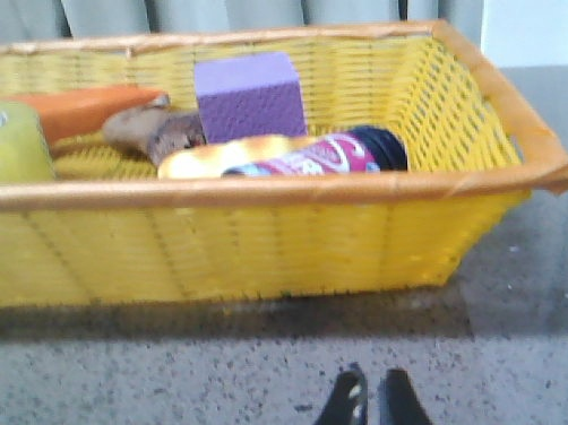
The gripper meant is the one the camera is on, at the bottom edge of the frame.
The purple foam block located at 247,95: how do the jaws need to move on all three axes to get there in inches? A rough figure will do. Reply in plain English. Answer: 3 inches to the left, 2 inches up and 9 inches forward from the fingertips.
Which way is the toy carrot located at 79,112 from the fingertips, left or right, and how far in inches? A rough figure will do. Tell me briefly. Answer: 8 inches to the left or so.
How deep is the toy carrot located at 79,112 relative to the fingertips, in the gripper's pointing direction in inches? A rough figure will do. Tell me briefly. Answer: 12 inches in the pointing direction.
